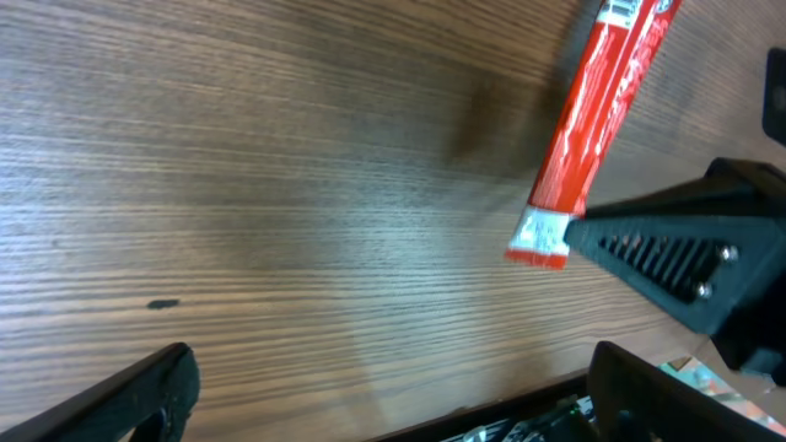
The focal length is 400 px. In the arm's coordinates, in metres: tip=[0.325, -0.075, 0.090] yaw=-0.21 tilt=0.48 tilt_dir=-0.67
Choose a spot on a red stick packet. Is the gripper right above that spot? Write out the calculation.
Red stick packet: pixel (634, 20)
Spot straight below the gripper: (289, 164)
Offset right in the picture ≈ 0.135 m
Offset up in the picture ≈ 0.053 m
Picture right, in the arm's axes = (cos(yaw), sin(yaw)) = (cos(-0.21), sin(-0.21)) = (0.978, -0.208)
Picture up, in the arm's axes = (-sin(yaw), cos(yaw)) = (0.208, 0.978)
Move = offset right × picture right + offset up × picture up = 0.135 × (0.978, -0.208) + 0.053 × (0.208, 0.978) = (0.143, 0.024) m
Target = tip + move = (0.325, -0.075) + (0.143, 0.024) = (0.468, -0.051) m
Distance to move = √(0.143² + 0.024²) = 0.145 m
Lined up (within 0.02 m)? 0.145 ≥ 0.02, so no
